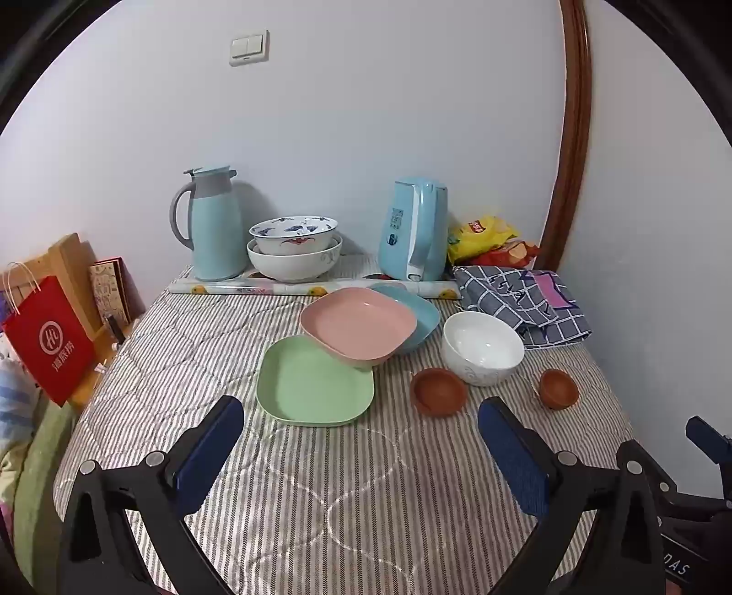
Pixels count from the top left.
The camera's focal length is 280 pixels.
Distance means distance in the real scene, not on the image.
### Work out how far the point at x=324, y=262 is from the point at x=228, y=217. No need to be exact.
I'd say 0.22 m.

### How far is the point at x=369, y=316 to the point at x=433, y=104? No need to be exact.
roughly 0.49 m

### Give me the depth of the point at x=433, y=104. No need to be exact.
0.47 m, roughly.

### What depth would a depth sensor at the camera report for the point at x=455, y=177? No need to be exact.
Maybe 0.57 m.

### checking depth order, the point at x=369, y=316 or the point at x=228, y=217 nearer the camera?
The point at x=369, y=316 is closer to the camera.

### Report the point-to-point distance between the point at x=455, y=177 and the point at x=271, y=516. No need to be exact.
approx 0.70 m

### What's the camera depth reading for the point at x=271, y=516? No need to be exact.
I'd say 0.21 m.

